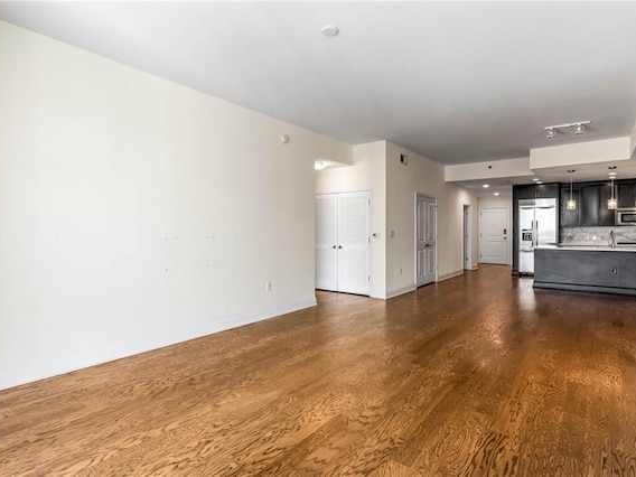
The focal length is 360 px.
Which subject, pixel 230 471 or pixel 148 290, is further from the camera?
pixel 148 290

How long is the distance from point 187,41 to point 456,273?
27.8 ft

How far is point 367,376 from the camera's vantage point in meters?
3.03

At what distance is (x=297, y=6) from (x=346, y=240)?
15.6 ft

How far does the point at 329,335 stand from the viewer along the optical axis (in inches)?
167

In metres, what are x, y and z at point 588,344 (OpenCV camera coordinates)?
(2.88, 1.13, 3.75)

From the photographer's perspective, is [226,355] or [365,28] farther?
[226,355]

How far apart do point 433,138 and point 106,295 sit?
205 inches

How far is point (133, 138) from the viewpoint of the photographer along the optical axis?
365 centimetres

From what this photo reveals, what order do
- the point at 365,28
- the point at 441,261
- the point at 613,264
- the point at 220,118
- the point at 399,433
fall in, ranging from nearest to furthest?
the point at 399,433
the point at 365,28
the point at 220,118
the point at 613,264
the point at 441,261

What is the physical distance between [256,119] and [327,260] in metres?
3.34

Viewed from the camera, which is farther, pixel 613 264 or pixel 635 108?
pixel 613 264

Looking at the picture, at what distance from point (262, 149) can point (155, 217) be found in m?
1.78

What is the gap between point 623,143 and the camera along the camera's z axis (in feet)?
19.2

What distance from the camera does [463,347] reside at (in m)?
3.71

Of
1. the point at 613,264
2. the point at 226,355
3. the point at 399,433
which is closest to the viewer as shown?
the point at 399,433

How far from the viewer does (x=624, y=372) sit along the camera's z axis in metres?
3.00

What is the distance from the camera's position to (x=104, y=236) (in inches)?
136

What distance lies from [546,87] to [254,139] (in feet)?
11.5

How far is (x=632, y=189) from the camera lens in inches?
317

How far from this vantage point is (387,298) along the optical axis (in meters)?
6.35

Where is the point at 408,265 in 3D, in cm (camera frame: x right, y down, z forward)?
(179, 55, 712)

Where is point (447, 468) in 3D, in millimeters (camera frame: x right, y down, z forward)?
(670, 1191, 1848)
